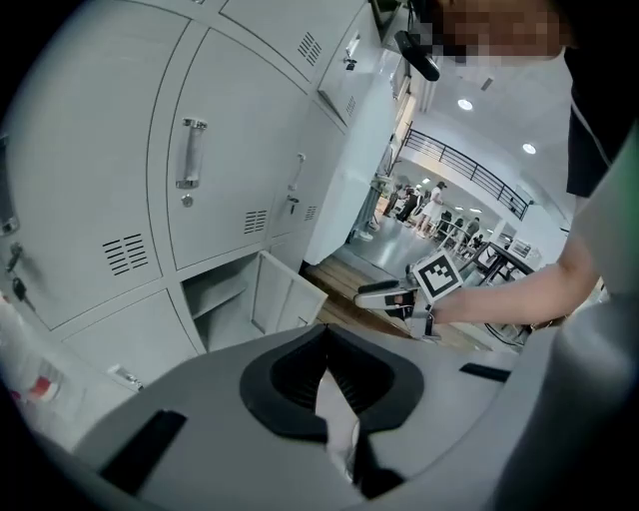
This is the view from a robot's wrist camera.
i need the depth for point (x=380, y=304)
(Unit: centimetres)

26.0cm

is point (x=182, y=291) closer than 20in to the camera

yes

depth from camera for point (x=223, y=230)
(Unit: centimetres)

30.5cm

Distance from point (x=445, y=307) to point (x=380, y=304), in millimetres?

119mm

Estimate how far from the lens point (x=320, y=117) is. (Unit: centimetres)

35.4cm

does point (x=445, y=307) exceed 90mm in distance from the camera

yes

